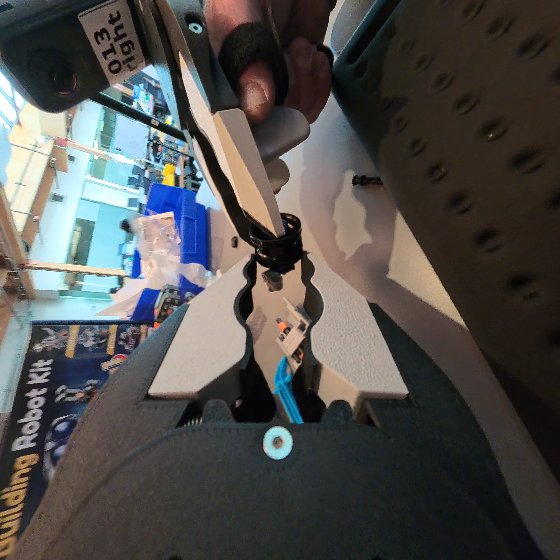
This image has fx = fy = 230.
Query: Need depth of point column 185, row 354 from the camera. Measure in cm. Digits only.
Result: 7.3
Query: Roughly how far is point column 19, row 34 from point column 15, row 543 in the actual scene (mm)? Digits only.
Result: 456
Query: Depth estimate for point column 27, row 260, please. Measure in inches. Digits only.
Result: 192.5
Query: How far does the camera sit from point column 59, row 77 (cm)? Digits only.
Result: 13.5
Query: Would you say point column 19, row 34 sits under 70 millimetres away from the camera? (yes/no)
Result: No
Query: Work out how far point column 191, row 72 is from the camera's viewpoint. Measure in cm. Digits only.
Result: 11.3
